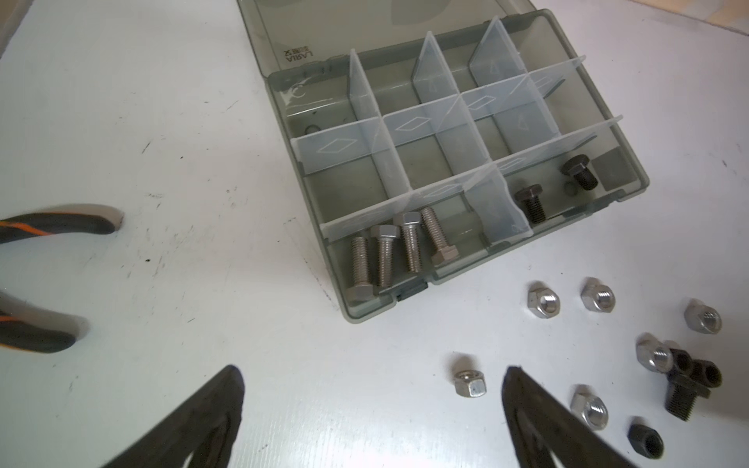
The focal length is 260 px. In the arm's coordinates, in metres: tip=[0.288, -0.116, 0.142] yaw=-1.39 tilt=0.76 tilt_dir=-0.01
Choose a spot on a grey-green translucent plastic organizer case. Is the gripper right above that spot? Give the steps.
Grey-green translucent plastic organizer case: pixel (367, 310)
Spot straight below the gripper: (346, 341)
Gap right in the picture: about 0.010 m
Gap up in the picture: about 0.024 m
Picture right, in the arm's axes = (cos(yaw), sin(yaw)) = (cos(-1.39), sin(-1.39)) = (0.180, -0.984)
Picture up, in the arm's axes = (-sin(yaw), cos(yaw)) = (0.984, 0.180)
Move = gap right * picture right + gap up * picture up = 0.010 * (0.180, -0.984) + 0.024 * (0.984, 0.180) = (0.025, -0.006) m
Target = tip + move = (0.288, -0.116) + (0.025, -0.006) = (0.313, -0.122) m
Distance to move = sqrt(0.025^2 + (-0.006)^2) = 0.026 m
Lined up (within 0.02 m)? 0.026 >= 0.02, so no
